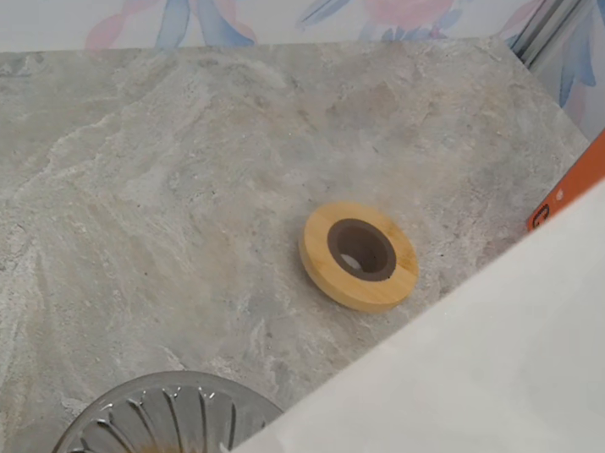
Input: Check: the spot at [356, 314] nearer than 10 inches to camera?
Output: no
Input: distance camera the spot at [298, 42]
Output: 27.4 inches
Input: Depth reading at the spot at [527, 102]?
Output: 31.2 inches
